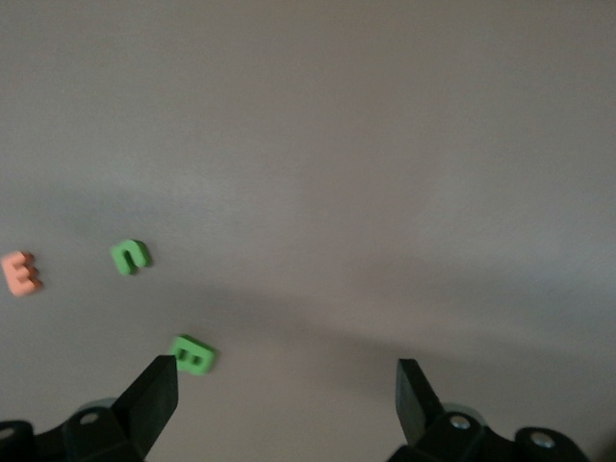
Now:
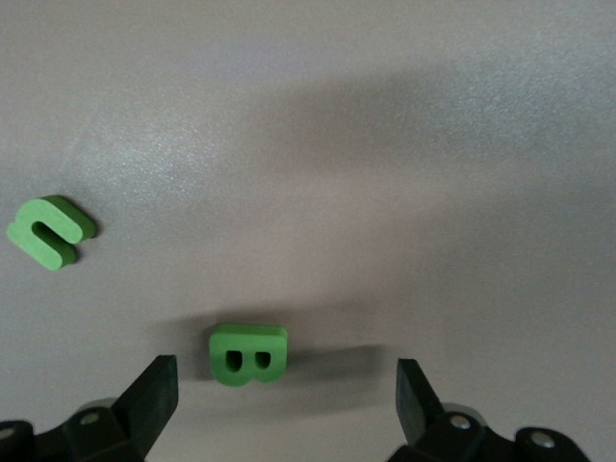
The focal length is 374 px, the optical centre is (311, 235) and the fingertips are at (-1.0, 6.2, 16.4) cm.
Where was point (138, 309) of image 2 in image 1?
[149, 309]
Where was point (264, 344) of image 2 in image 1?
[200, 351]
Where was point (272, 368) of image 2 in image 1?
[202, 367]
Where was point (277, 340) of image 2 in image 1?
[207, 352]
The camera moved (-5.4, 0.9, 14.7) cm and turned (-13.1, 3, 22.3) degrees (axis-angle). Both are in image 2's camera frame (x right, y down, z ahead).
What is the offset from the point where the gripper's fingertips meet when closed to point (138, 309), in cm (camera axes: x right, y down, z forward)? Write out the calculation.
In image 1: (149, 309)
Lens distortion: small
Without the rotation = (149, 309) rotated by (13.1, -3, -22.3) degrees = (156, 284)
Shift in y = 284 - 309 = -25 px
Pixels from centre = 284 - 235 = 49 px
Depth = (focal length · move down - pixels from centre · move ahead) / shift = (374 · 0.9 - 49 · 14.7) / (-25) = (336.6 - 720.3) / (-25) = -383.7 / (-25) = 15.3 cm
Right of the camera = (x - centre x) · depth / focal length = (138 - 311) · 15.3 / 374 = -7.1 cm
Down from the camera = (y - centre y) · depth / focal length = (309 - 235) · 15.3 / 374 = 3.0 cm
Offset = (right, down, depth) - fingertips = (-7.1, 3.0, 15.3) - (-1.0, 6.2, 16.4) = (-6.1, -3.2, -1.1) cm
If I closed now, would that point be between the fingertips? no
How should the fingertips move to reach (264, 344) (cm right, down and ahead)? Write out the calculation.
In image 1: (200, 351)
Lens distortion: small
Without the rotation = (200, 351) rotated by (13.1, -3, -22.3) degrees = (220, 300)
Shift in x = 220 - 264 = -44 px
Pixels from centre = 220 - 311 = -91 px
Depth = (focal length · move right - pixels from centre · move ahead) / shift = (374 · (-5.4) - (-91) · 14.7) / (-44) = (-2019.6 - (-1337.7)) / (-44) = -681.9 / (-44) = 15.5 cm
Right of the camera = (x - centre x) · depth / focal length = (264 - 311) · 15.5 / 374 = -1.9 cm
Down from the camera = (y - centre y) · depth / focal length = (344 - 235) · 15.5 / 374 = 4.5 cm
Offset = (right, down, depth) - fingertips = (-1.9, 4.5, 15.5) - (-1.0, 6.2, 16.4) = (-0.9, -1.7, -0.9) cm
If I closed now, would that point be between the fingertips? maybe
